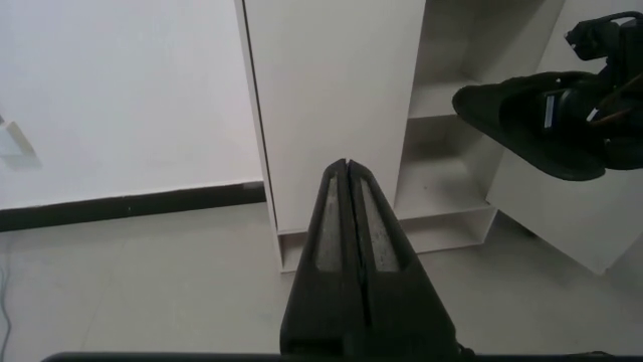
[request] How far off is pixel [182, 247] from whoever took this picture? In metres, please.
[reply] approximately 0.629 metres
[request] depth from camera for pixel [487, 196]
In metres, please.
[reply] approximately 0.558 metres
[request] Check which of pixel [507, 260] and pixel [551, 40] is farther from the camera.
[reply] pixel [507, 260]
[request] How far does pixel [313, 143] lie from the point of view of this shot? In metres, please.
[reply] approximately 0.423 metres
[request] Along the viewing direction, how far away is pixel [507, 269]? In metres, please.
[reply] approximately 0.595 metres
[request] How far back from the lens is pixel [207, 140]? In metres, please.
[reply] approximately 0.618 metres
